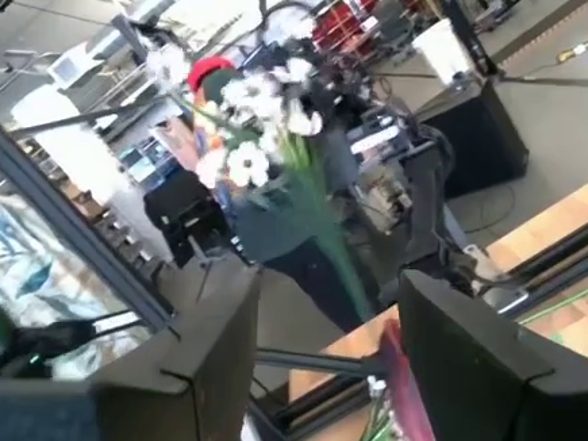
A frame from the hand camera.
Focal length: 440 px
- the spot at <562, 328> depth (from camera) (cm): 57.1
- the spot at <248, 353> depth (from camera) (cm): 8.8
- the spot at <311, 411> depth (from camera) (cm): 74.1
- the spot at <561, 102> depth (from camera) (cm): 293.0
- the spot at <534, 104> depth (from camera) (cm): 315.7
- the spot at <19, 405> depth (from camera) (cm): 3.4
